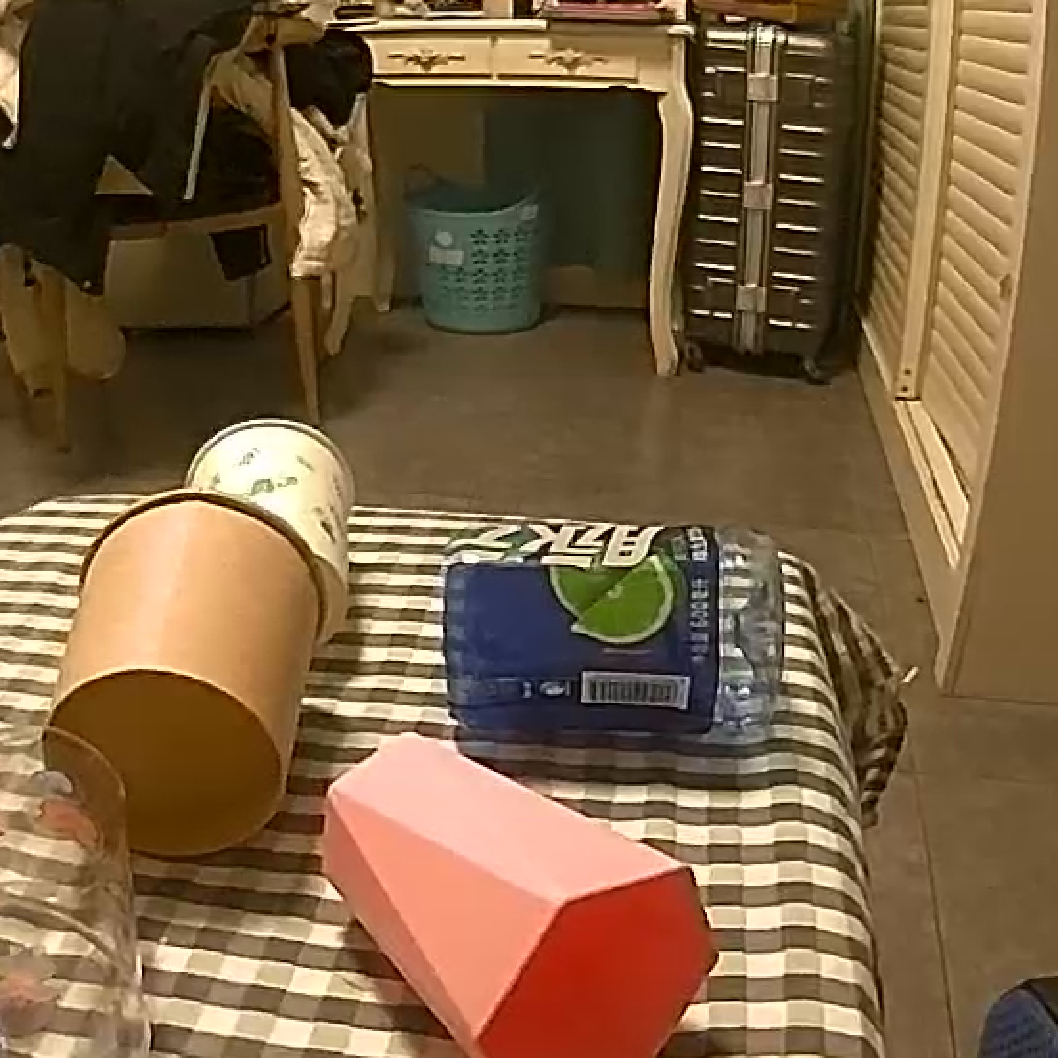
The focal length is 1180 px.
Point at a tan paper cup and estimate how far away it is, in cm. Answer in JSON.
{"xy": [190, 639], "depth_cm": 33.2}
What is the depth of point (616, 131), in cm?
242.6
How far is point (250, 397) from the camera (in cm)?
224.8
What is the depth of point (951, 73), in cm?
163.8
